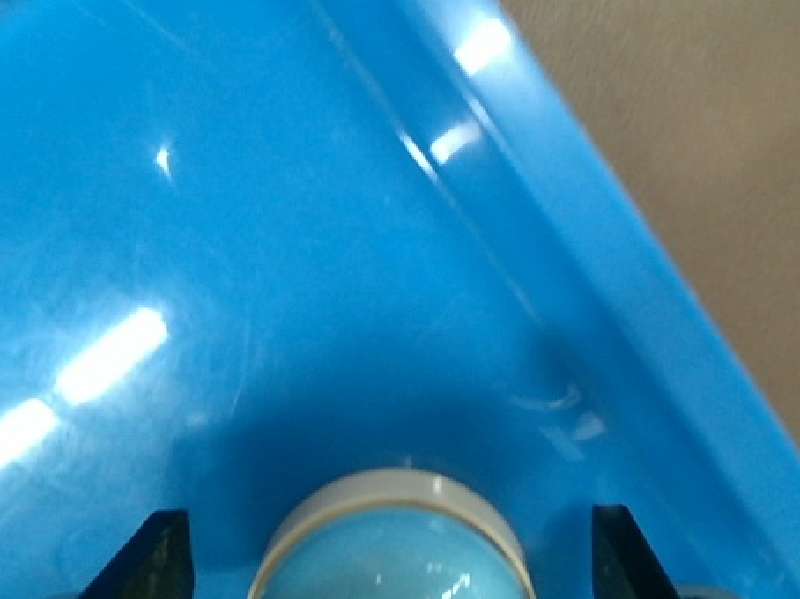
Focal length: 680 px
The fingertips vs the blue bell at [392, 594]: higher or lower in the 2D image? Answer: Higher
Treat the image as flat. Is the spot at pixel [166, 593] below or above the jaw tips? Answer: Below
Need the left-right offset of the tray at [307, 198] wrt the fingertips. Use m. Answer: Left: 0.018 metres
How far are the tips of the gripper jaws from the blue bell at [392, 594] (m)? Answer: 0.027 metres
